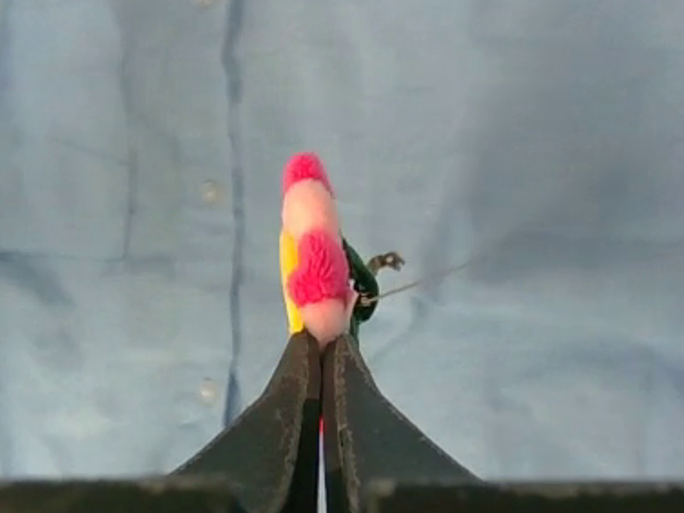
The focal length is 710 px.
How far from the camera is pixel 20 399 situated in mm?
372

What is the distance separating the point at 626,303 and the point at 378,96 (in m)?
0.118

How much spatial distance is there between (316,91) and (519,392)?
0.466ft

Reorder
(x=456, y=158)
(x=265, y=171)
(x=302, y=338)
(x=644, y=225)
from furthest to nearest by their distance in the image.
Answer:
(x=265, y=171), (x=456, y=158), (x=644, y=225), (x=302, y=338)

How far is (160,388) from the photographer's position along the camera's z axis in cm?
33.3

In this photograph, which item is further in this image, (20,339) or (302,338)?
(20,339)

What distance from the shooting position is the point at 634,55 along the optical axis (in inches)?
9.32

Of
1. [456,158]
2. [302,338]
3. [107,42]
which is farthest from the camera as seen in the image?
[107,42]

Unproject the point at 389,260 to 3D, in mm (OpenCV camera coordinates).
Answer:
(18, 1, 267)

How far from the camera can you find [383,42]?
275 mm

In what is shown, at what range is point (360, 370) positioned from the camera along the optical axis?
0.393 feet

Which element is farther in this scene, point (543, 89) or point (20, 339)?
point (20, 339)

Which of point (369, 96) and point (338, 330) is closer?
point (338, 330)

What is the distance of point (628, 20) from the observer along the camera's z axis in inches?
9.31

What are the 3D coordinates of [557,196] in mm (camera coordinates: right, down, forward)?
(75, -21, 247)

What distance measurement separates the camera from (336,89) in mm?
284

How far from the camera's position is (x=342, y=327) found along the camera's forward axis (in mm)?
142

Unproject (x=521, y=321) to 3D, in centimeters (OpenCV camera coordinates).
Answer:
(6.5, 2.4, 25.7)

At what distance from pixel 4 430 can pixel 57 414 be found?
4.1 centimetres

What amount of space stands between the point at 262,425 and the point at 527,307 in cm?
17.6

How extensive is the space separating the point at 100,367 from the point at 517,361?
204 mm

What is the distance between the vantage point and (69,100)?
1.160 ft

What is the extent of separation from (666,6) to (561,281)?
0.097 meters
